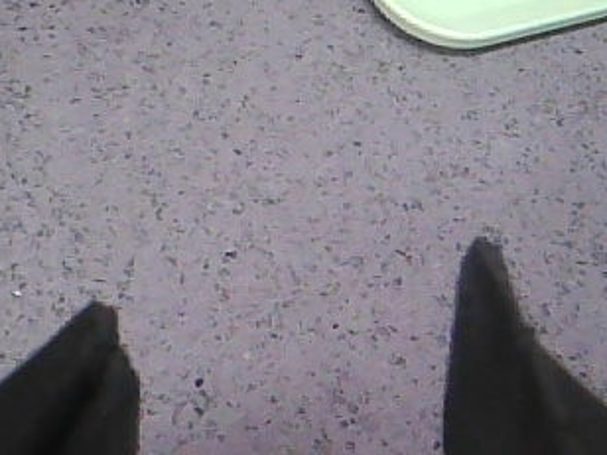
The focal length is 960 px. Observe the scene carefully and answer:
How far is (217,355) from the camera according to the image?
28.6 cm

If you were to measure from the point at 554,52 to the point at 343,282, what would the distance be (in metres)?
0.13

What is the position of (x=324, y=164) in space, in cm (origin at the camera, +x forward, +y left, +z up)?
(32.1, -0.7, 2.1)

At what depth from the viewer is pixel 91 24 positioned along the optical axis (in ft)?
1.09

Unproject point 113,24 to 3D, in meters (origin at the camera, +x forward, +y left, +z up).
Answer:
(0.332, 0.066, 0.070)

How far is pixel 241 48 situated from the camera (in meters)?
0.34

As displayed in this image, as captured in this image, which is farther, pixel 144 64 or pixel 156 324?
pixel 144 64

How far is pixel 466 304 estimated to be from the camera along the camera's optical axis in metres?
0.13

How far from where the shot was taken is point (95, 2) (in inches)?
13.18

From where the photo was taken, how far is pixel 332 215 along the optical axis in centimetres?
31.3

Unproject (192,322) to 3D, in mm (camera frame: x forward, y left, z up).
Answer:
(289, 33, -28)

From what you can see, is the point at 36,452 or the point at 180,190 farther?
the point at 180,190

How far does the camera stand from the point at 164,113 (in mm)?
320

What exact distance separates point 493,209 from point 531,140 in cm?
3.4

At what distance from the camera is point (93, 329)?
4.31 inches

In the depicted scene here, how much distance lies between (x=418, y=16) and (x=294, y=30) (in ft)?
0.15

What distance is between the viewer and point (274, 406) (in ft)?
0.93

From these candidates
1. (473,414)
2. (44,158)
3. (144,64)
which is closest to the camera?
(473,414)

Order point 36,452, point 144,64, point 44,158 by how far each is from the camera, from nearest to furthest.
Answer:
1. point 36,452
2. point 44,158
3. point 144,64

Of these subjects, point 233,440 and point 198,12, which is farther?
point 198,12

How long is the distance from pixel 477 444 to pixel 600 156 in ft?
0.81

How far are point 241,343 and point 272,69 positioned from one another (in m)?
0.10

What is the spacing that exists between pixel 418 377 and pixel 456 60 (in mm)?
123
